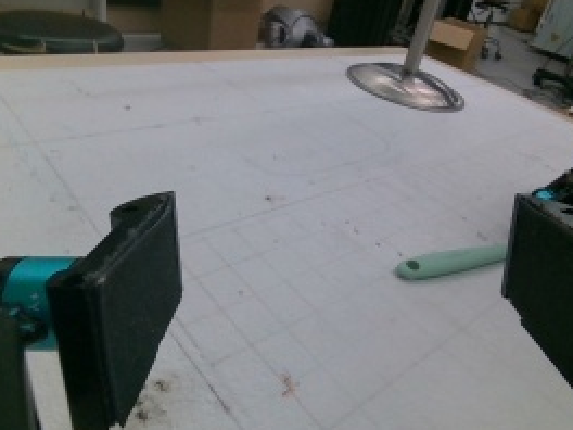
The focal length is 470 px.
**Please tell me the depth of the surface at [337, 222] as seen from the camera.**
Roughly 297 mm

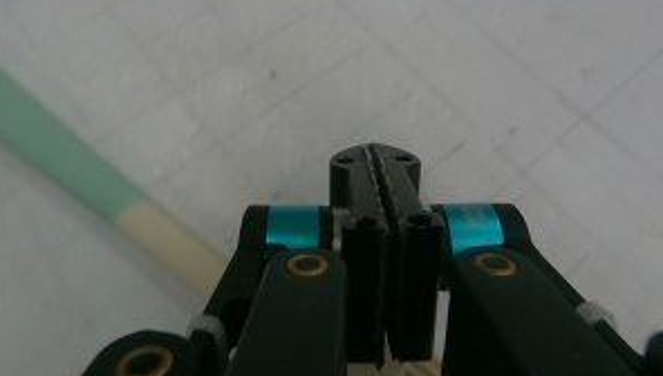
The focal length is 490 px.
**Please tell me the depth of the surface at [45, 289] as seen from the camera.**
Roughly 109 mm

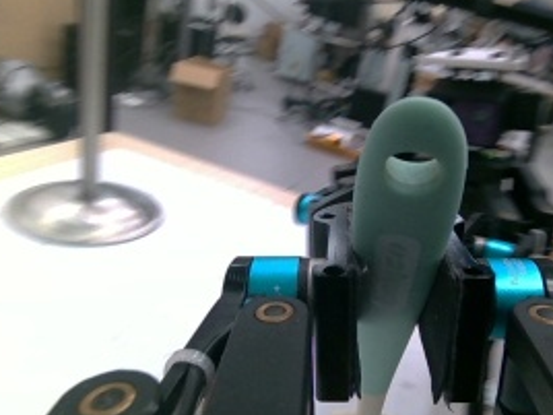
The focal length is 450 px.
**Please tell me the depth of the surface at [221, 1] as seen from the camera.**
Roughly 3664 mm

